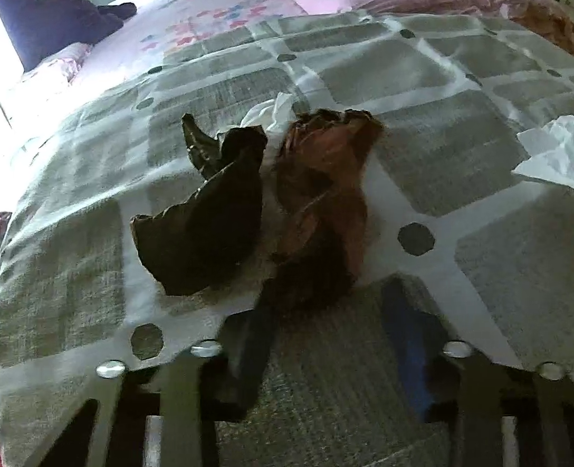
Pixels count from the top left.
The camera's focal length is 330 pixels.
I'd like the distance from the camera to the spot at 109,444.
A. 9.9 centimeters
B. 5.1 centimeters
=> B
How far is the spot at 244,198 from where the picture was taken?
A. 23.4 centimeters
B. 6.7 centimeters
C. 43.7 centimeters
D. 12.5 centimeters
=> D
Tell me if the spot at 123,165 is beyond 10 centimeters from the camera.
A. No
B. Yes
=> B
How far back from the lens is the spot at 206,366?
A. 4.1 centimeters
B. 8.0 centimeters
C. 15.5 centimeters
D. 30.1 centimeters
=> B
